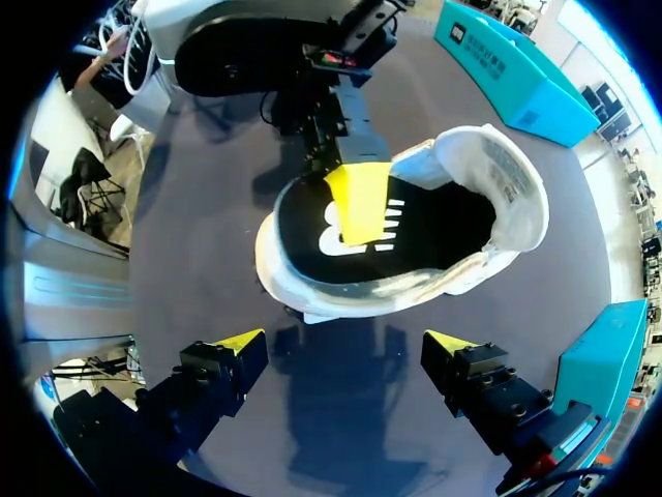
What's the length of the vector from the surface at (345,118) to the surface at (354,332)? 180 mm
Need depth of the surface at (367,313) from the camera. 120 mm
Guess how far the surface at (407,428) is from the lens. 182 mm
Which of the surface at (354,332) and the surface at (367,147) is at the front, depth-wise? the surface at (367,147)
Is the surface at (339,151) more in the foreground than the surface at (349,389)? yep
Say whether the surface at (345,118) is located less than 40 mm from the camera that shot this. nope
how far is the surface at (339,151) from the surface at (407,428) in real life 268 mm
